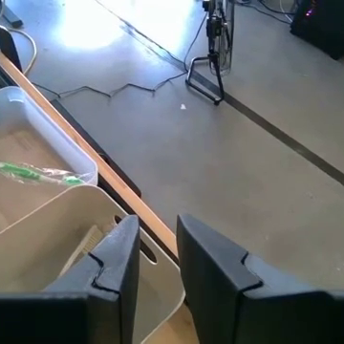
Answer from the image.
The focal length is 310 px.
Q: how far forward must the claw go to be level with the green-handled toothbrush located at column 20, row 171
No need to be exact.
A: 10 inches
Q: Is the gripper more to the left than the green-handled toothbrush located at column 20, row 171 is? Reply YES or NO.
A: NO
